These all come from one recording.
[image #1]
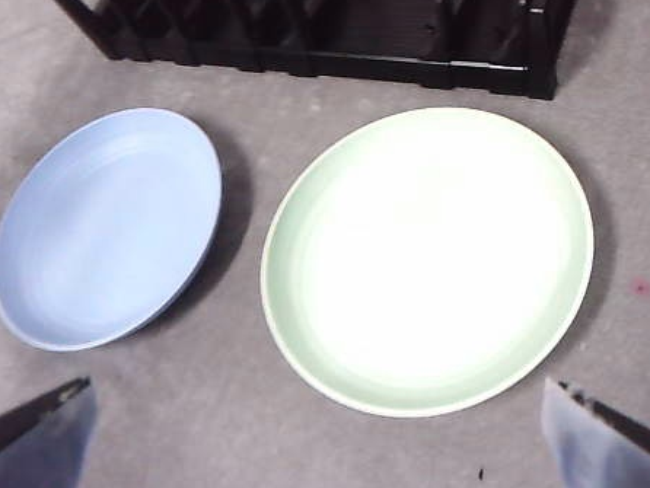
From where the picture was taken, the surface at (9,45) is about 0.677 meters away.
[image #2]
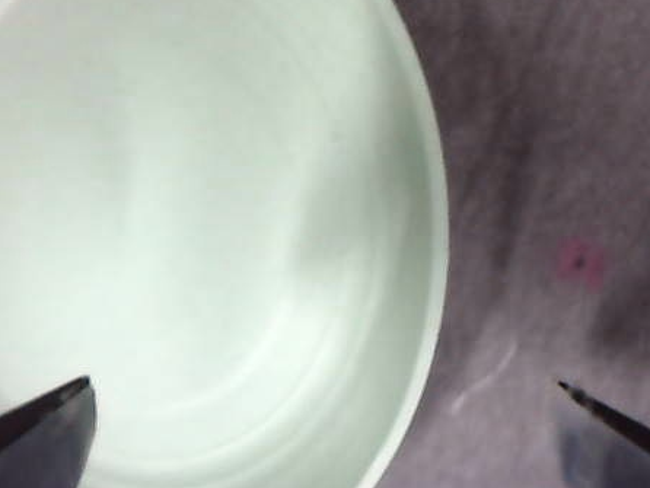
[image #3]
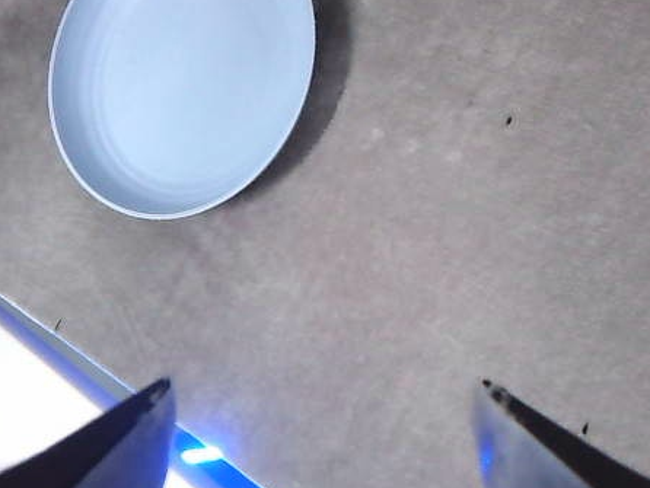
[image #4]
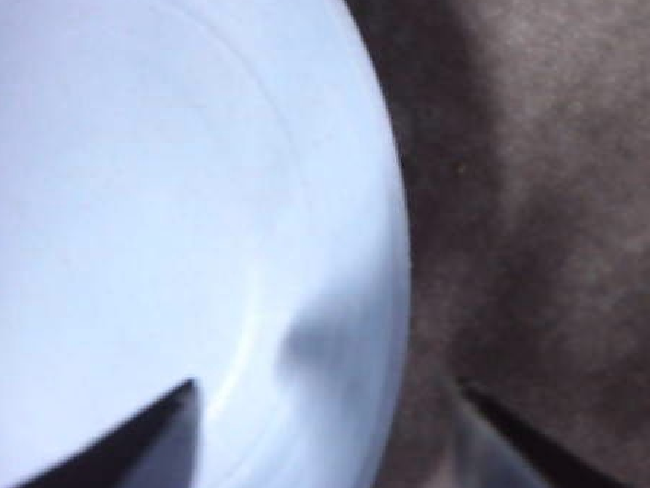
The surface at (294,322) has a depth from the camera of 0.141 meters.
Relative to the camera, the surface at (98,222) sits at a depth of 0.165 meters.
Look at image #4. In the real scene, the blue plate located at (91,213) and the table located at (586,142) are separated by 0.116 meters, point to point.
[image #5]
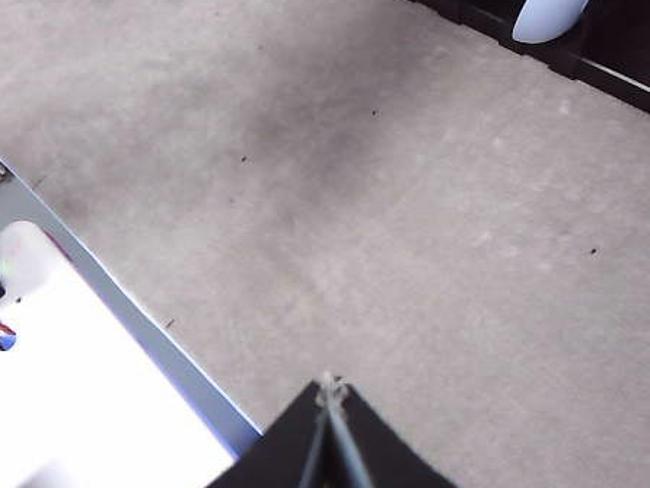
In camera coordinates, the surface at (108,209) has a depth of 0.603 meters.
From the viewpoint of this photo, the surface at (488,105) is 0.536 meters away.
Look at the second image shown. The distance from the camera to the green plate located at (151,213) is 0.194 meters.
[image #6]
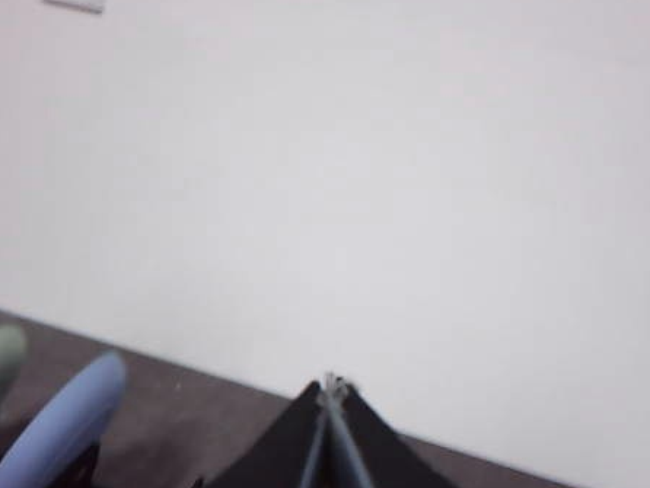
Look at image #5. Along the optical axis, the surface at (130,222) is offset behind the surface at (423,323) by 0.115 meters.
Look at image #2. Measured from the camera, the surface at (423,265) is 0.165 meters away.
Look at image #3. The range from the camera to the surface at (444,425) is 0.353 meters.
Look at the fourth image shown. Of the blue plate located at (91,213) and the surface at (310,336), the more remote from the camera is the blue plate located at (91,213).
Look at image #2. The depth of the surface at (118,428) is 0.205 meters.
